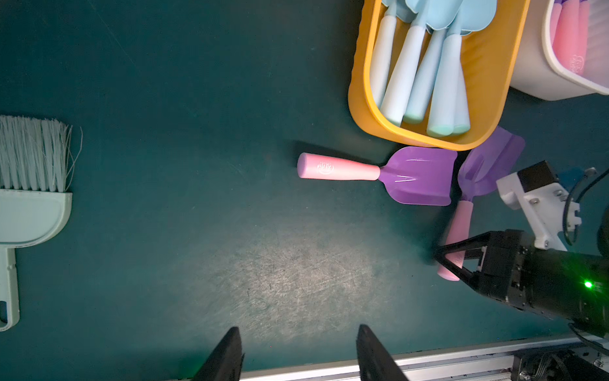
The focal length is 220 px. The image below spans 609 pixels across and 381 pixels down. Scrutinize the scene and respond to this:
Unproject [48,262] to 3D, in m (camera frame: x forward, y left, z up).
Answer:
(0.214, 0.262, -0.068)

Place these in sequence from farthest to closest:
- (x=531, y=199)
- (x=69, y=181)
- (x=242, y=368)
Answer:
(x=531, y=199)
(x=69, y=181)
(x=242, y=368)

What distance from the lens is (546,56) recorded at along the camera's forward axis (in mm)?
257

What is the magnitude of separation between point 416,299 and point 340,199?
188mm

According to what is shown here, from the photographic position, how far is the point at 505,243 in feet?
0.752

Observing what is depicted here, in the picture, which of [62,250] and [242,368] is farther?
[62,250]

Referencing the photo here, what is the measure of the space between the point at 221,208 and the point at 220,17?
0.621 feet

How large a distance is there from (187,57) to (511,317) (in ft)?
1.947

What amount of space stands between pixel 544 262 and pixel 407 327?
0.612 ft

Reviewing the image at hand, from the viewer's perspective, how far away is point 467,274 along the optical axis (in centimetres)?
26.5

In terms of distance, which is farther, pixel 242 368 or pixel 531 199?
pixel 531 199

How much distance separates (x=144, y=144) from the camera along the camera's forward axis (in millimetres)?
226

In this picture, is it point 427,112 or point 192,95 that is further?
point 427,112

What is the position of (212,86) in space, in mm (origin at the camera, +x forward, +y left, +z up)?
(236, 99, 103)

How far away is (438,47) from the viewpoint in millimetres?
263

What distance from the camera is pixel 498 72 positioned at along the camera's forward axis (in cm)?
24.9

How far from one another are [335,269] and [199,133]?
0.739ft

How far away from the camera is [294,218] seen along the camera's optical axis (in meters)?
0.268

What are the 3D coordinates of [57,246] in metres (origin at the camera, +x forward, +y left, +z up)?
(0.215, 0.252, -0.053)

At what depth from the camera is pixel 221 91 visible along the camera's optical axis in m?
0.238

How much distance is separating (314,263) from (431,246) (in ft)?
0.574

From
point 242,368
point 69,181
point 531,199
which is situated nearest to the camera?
point 242,368

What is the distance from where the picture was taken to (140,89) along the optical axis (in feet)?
0.725
